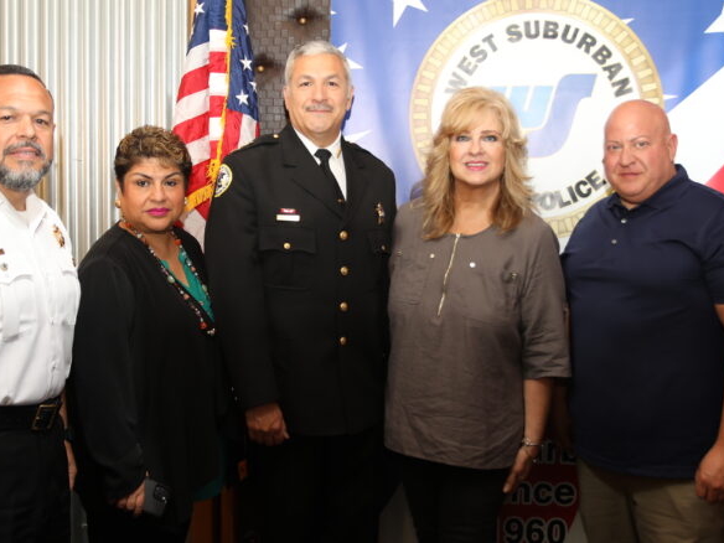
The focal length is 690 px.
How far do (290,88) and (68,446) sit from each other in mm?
1335

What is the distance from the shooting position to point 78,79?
2.90 m

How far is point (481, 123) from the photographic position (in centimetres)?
214

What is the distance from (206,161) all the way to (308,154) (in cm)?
75

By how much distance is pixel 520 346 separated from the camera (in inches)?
82.4

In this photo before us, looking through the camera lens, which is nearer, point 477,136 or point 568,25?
point 477,136

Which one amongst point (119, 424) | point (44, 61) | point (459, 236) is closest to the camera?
point (119, 424)

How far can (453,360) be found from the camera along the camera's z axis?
206 cm

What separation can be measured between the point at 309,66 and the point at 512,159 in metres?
0.73

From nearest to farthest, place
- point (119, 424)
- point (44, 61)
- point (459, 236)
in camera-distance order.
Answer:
point (119, 424), point (459, 236), point (44, 61)

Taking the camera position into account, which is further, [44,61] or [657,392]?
[44,61]

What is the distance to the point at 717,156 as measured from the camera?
3014 millimetres

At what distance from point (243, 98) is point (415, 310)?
4.36ft

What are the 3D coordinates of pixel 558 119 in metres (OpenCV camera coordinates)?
(0.85, -0.66, 3.02)

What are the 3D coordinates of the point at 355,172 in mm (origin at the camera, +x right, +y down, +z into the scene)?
(-26, -334, 2322)

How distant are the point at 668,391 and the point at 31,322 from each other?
5.72ft

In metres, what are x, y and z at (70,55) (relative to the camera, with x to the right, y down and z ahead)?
(-1.26, -0.93, 2.89)

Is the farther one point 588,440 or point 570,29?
point 570,29

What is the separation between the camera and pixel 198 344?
79.9 inches

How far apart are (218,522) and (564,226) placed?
1988 mm

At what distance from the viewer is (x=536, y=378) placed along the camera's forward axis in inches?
82.5

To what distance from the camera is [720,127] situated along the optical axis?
300cm

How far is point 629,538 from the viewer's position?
85.9 inches
